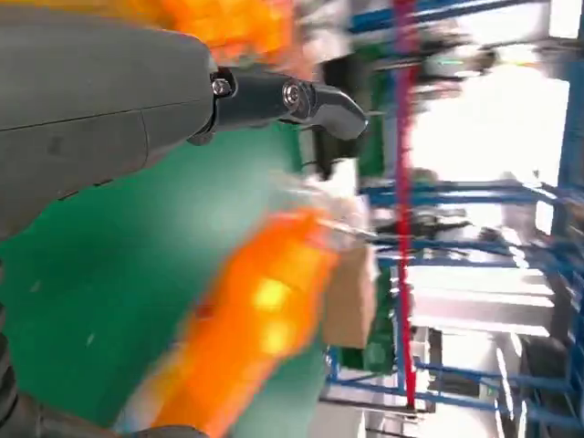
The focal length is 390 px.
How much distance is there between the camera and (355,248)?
1.099 m

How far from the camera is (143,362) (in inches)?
16.11

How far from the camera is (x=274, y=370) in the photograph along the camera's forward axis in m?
0.757

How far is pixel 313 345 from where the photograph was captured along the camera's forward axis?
1.008 m

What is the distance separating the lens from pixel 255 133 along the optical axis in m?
0.695
